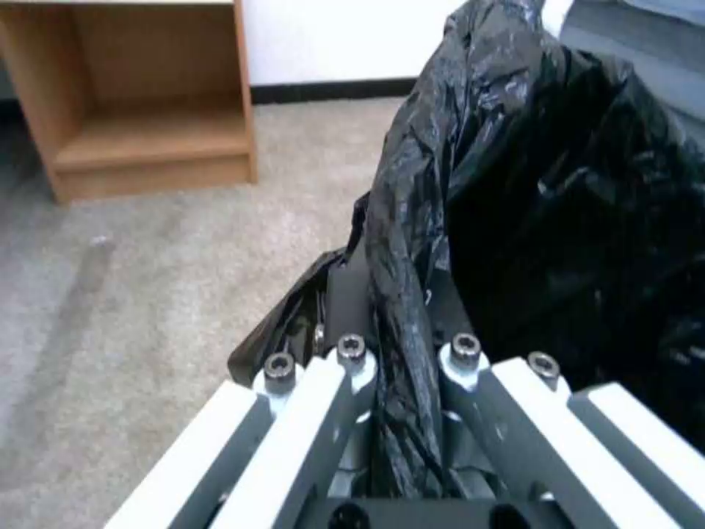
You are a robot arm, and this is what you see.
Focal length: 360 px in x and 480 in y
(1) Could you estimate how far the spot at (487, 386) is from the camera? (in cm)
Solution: about 8.2 centimetres
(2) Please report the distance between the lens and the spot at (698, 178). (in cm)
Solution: about 16.7 centimetres
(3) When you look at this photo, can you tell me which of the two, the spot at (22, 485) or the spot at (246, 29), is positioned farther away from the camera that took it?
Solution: the spot at (246, 29)
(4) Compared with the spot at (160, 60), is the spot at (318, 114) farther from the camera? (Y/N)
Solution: Y
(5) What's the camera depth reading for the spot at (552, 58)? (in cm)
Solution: about 14.4 centimetres
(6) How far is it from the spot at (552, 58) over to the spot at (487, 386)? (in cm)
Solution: about 11.6 centimetres
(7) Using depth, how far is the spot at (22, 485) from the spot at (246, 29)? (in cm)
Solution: about 92.8 centimetres
